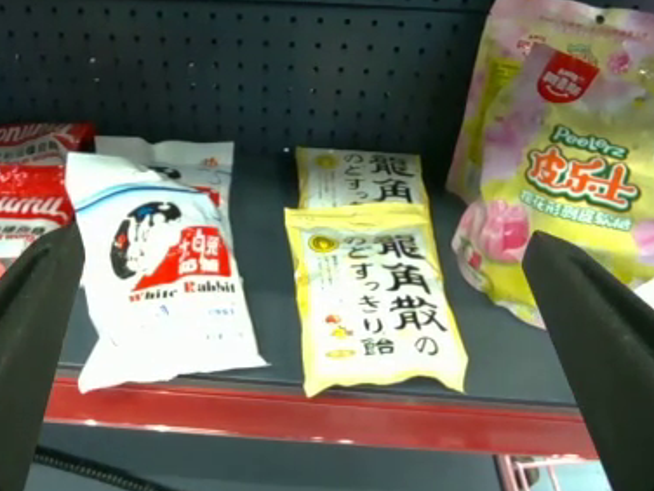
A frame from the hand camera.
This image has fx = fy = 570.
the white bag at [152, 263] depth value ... 44.2 cm
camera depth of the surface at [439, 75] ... 56.6 cm
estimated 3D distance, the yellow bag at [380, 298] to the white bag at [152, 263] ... 18.5 cm
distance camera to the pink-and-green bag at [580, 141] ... 43.5 cm
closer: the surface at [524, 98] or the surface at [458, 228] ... the surface at [524, 98]
